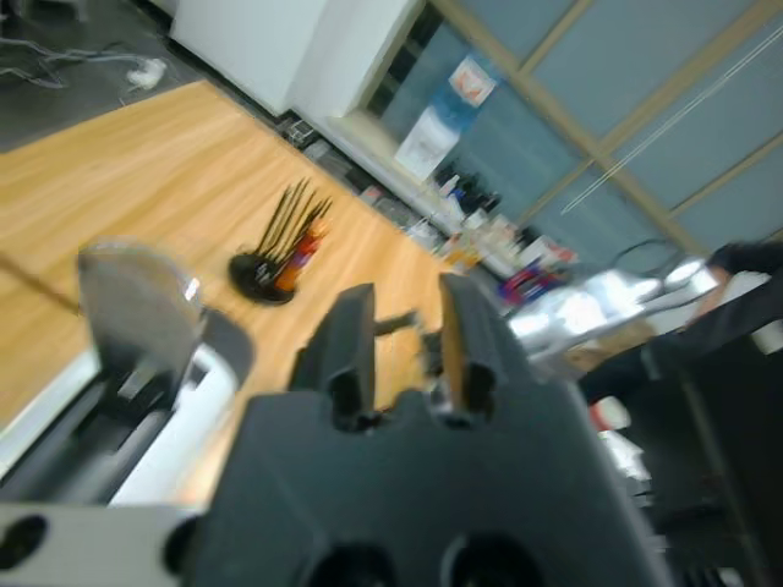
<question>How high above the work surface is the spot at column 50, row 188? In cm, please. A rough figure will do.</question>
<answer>around 0 cm</answer>
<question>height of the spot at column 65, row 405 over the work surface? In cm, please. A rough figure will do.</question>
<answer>around 21 cm</answer>
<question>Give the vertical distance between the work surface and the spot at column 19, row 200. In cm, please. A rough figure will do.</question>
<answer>around 0 cm</answer>
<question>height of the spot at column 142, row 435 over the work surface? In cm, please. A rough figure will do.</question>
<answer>around 21 cm</answer>
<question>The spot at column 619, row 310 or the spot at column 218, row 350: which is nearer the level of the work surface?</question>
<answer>the spot at column 218, row 350</answer>
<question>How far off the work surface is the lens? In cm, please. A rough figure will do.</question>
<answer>around 48 cm</answer>
